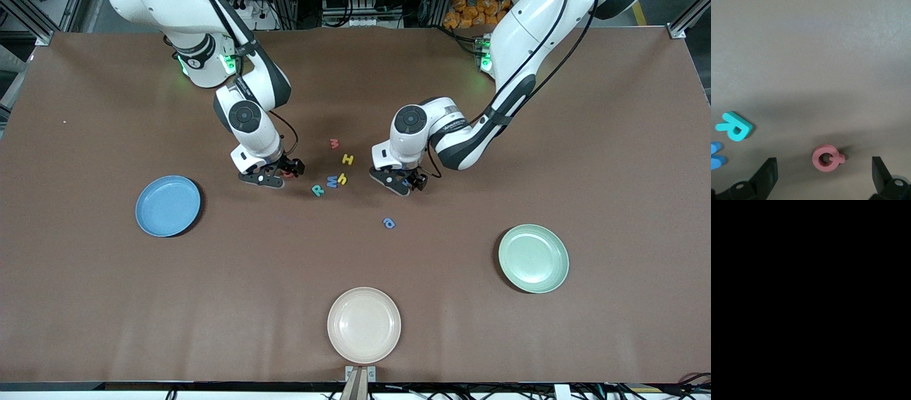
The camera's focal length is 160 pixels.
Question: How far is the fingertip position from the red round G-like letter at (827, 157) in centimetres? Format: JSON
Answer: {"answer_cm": 3.9}

